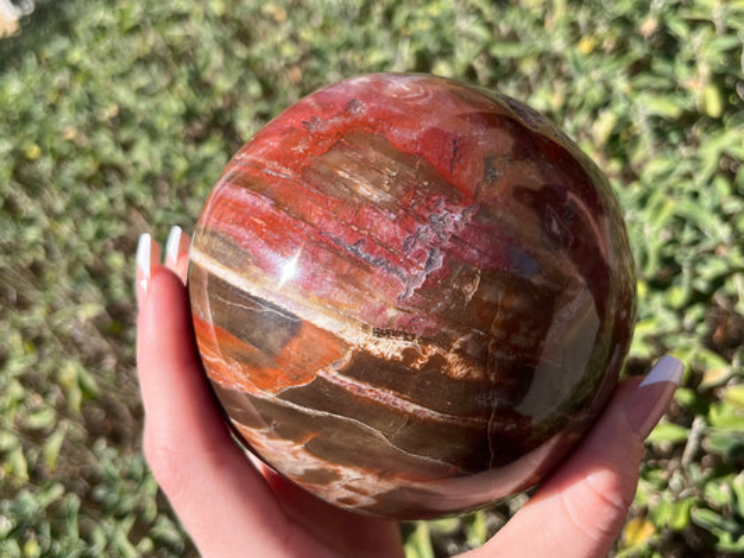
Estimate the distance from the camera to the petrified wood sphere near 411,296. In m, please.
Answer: 0.254
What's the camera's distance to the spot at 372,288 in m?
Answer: 0.255
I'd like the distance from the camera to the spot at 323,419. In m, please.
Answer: 0.262
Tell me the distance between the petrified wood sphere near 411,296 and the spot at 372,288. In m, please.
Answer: 0.009
